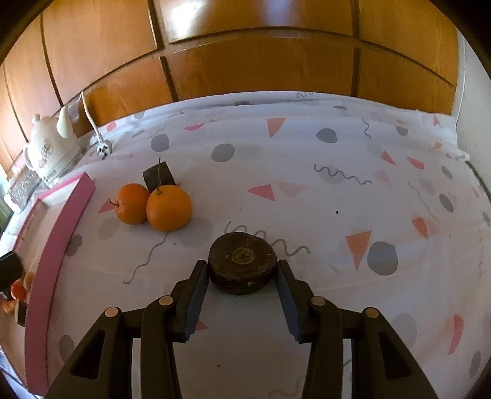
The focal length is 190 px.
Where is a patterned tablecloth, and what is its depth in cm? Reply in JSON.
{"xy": [353, 199], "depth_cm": 15.4}
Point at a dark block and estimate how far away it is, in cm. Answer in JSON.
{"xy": [166, 176], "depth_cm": 16.5}
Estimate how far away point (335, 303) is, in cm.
10.1
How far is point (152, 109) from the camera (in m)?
0.320
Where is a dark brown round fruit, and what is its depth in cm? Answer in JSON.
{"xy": [242, 261], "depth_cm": 10.8}
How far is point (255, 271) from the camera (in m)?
0.103
